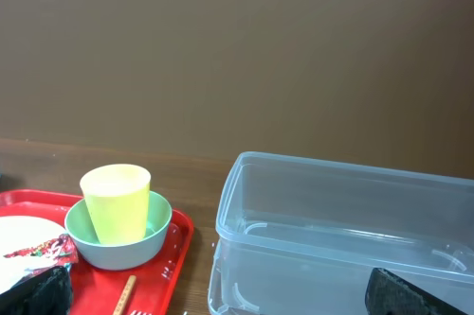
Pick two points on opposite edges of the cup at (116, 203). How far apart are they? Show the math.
Physical size: about 6.5 cm
Endpoints: (86, 205), (148, 202)
Size in the image = sqrt((148 - 86)^2 + (205 - 202)^2) = 62 px
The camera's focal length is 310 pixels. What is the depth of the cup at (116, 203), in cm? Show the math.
Distance = focal length * physical size / size in the image = 310 * 6.5 / 62 = 32.5 cm
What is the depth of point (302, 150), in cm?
60.6
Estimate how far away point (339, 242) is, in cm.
40.5
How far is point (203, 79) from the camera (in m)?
0.57
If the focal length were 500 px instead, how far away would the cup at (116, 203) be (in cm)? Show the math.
Distance = focal length * physical size / size in the image = 500 * 6.5 / 62 = 52.4 cm
